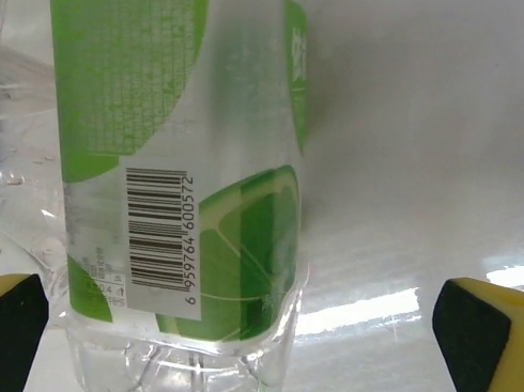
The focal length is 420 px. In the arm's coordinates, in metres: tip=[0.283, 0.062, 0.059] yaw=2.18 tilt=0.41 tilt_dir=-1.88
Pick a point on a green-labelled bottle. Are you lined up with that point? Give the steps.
Green-labelled bottle: pixel (173, 158)
Where the gripper would land: (239, 296)
Error right in the picture ≈ -0.012 m
Error up in the picture ≈ 0.032 m
Picture right, in the arm's axes = (cos(yaw), sin(yaw)) = (cos(2.18), sin(2.18)) = (-0.572, 0.820)
Picture up, in the arm's axes = (-sin(yaw), cos(yaw)) = (-0.820, -0.572)
Move = error right × picture right + error up × picture up = -0.012 × (-0.572, 0.820) + 0.032 × (-0.820, -0.572) = (-0.019, -0.028) m
Target = tip + move = (0.283, 0.062) + (-0.019, -0.028) = (0.264, 0.034) m
Distance to move = √((-0.019)² + (-0.028)²) = 0.034 m
Lined up (within 0.02 m)? 0.034 ≥ 0.02, so no
